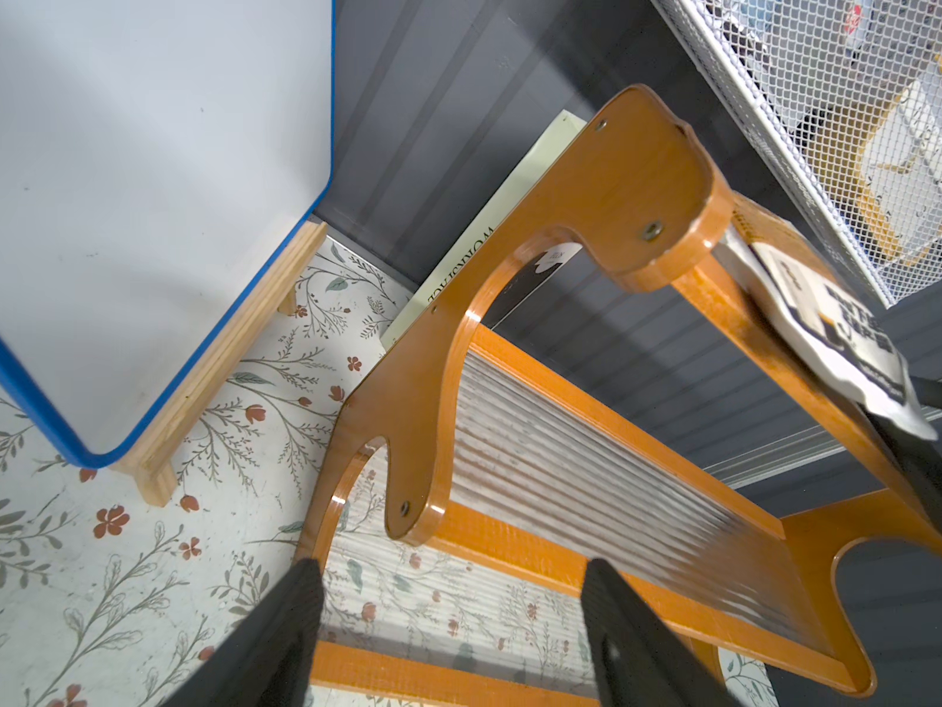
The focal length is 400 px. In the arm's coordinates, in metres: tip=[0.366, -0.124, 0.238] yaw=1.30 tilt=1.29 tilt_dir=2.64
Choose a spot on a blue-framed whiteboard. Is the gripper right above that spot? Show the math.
Blue-framed whiteboard: pixel (110, 141)
Spot straight below the gripper: (206, 673)
Error right in the picture ≈ -0.125 m
Error up in the picture ≈ 0.123 m
Picture right, in the arm's axes = (cos(yaw), sin(yaw)) = (cos(1.30), sin(1.30)) = (0.267, 0.964)
Picture up, in the arm's axes = (-sin(yaw), cos(yaw)) = (-0.964, 0.267)
Move = error right × picture right + error up × picture up = -0.125 × (0.267, 0.964) + 0.123 × (-0.964, 0.267) = (-0.152, -0.088) m
Target = tip + move = (0.366, -0.124) + (-0.152, -0.088) = (0.214, -0.212) m
Length of the move = √((-0.152)² + (-0.088)²) = 0.176 m
Lined up (within 0.02 m)? 0.176 ≥ 0.02, so no
